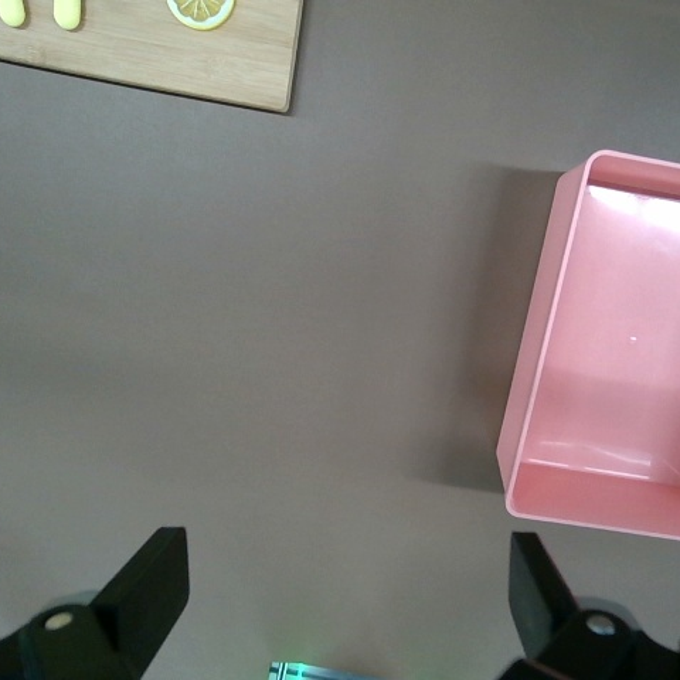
Prompt: Please estimate how far the bin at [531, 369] lies ahead of the gripper tips along its pointing axis.
Options: 31.9 cm | 52.9 cm | 145.7 cm | 87.8 cm
Response: 31.9 cm

Prompt: What is the lateral distance, with direction, from the gripper tips to the bin?
Options: left 13.8 cm | right 13.8 cm
Response: right 13.8 cm

